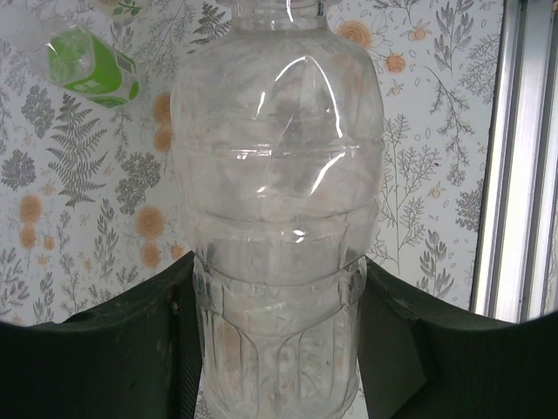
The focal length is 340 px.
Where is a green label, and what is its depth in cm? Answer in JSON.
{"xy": [76, 51], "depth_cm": 33.7}
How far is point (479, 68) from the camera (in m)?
0.349
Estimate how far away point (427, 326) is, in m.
0.067
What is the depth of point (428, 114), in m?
0.360
